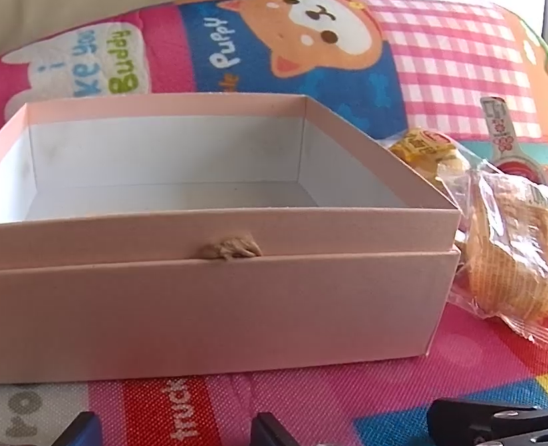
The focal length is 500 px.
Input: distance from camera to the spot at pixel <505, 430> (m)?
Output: approximately 0.129 meters
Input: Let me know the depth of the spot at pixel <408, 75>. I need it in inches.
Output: approximately 18.6 inches
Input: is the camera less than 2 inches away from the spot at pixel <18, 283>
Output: no
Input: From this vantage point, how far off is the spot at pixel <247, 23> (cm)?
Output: approximately 44.9 centimeters
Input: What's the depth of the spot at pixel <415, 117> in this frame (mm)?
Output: approximately 468 millimeters
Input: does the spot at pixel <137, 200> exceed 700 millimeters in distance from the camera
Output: no
